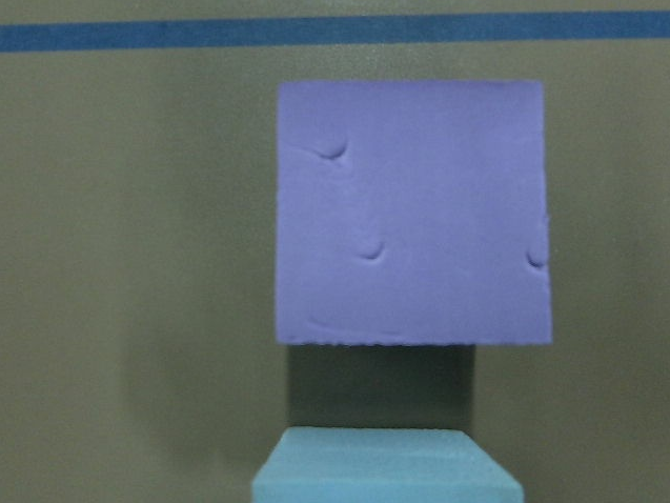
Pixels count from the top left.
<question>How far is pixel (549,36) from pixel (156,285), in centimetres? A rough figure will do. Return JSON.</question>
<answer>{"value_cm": 16}</answer>
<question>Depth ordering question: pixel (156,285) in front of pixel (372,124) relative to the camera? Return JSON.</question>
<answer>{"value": false}</answer>
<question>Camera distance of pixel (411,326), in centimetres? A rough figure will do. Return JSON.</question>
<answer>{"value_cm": 11}</answer>
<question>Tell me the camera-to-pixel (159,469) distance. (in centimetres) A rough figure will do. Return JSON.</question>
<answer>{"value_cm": 17}</answer>
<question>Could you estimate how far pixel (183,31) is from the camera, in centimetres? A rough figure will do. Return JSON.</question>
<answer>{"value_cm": 17}</answer>
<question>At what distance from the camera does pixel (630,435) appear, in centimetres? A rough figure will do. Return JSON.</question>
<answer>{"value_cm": 16}</answer>
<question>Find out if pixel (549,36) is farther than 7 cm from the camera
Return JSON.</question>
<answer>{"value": true}</answer>
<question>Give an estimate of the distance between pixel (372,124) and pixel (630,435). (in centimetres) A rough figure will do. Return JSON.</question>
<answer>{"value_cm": 14}</answer>
